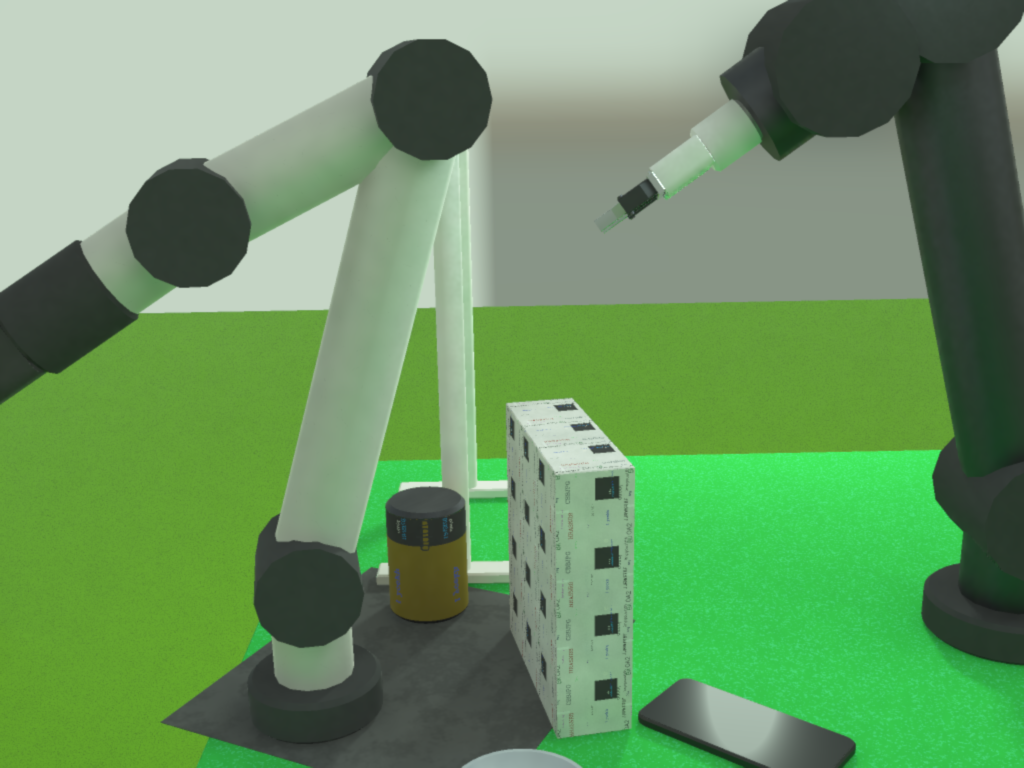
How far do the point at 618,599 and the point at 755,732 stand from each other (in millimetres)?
148

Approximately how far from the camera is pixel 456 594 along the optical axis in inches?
41.47

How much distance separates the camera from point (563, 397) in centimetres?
396.5

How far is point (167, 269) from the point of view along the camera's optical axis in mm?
763

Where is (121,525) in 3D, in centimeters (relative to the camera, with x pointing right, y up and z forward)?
(-100.4, -36.4, 293.6)

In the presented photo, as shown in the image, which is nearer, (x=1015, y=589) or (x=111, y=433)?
(x=1015, y=589)

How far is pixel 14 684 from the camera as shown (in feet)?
7.191

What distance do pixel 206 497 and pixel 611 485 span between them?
97.43 inches

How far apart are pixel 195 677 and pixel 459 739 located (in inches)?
58.21

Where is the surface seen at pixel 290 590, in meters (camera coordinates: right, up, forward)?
(-0.163, -0.152, 0.840)

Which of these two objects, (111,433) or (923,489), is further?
(111,433)

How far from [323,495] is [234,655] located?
5.159 ft

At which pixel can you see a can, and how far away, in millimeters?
(427, 554), 1029 millimeters

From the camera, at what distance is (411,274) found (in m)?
0.813

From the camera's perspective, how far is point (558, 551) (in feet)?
2.719

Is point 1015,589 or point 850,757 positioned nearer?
point 850,757

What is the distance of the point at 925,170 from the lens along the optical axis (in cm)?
89.1

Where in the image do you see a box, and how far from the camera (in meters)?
[571,564], 0.834 meters

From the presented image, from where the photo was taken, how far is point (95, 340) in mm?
789
